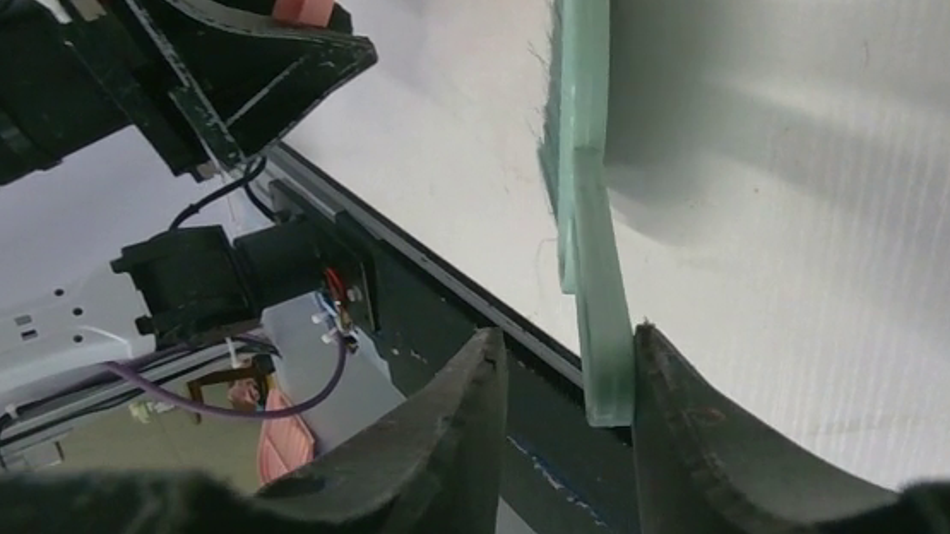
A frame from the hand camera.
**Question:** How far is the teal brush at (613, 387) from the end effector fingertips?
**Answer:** 13 millimetres

